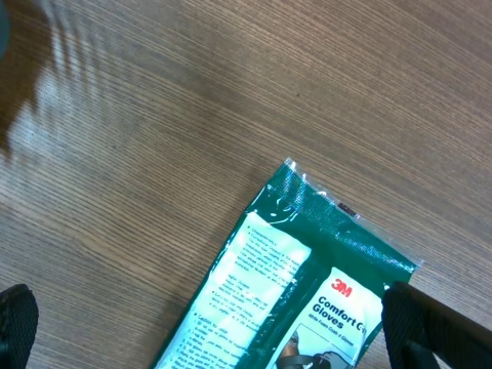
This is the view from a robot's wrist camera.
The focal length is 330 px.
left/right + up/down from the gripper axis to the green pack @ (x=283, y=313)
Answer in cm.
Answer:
5.2 cm right, 11.1 cm down.
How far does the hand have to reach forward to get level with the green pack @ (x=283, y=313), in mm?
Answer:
100 mm.
